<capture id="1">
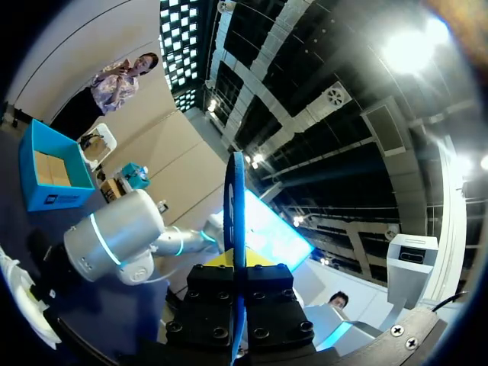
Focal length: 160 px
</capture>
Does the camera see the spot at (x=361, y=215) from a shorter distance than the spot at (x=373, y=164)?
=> No
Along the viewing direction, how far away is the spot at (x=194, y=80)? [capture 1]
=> About 19 ft.
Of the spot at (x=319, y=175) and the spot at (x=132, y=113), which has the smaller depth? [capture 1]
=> Closer: the spot at (x=132, y=113)
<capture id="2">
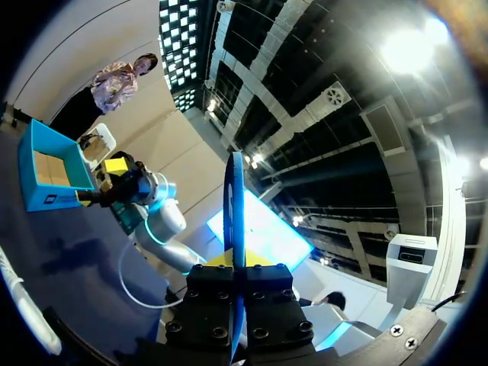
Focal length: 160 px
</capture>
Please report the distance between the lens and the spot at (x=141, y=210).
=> That's 5 ft.
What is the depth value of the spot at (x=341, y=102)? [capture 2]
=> 8 ft or so.
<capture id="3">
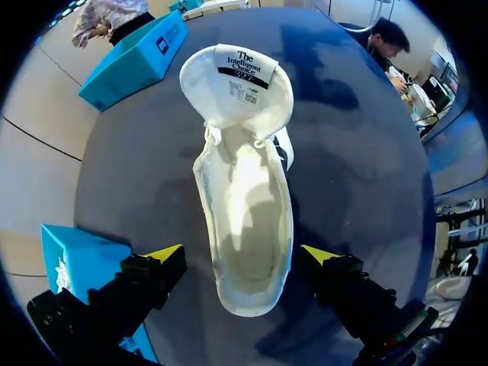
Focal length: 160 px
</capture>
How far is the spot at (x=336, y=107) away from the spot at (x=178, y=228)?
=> About 1 ft.
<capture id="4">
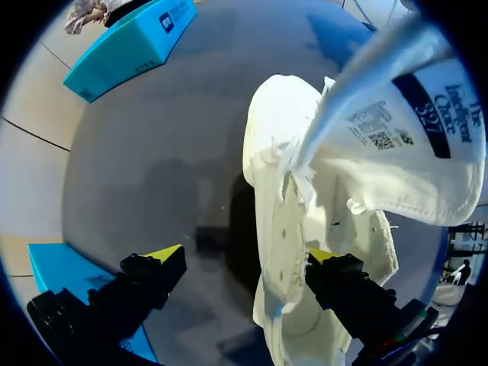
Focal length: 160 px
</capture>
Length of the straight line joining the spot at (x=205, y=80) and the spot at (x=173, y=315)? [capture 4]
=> Straight line: 1 ft.
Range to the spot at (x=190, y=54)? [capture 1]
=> 14 ft, roughly.
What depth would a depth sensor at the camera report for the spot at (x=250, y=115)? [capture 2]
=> Estimated at 18 ft.
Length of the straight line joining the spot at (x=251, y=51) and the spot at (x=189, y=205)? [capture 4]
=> Best guess: 1 ft.
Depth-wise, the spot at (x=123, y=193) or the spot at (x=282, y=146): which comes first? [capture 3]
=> The spot at (x=282, y=146) is the nearer one.
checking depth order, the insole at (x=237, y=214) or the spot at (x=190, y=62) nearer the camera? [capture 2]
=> That would be the insole at (x=237, y=214).
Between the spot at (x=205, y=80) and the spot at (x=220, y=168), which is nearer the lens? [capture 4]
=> Going with the spot at (x=220, y=168).
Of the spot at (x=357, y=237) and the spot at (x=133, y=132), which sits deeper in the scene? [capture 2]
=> Farther: the spot at (x=357, y=237)
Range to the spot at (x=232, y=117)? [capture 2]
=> Estimated at 21 ft.
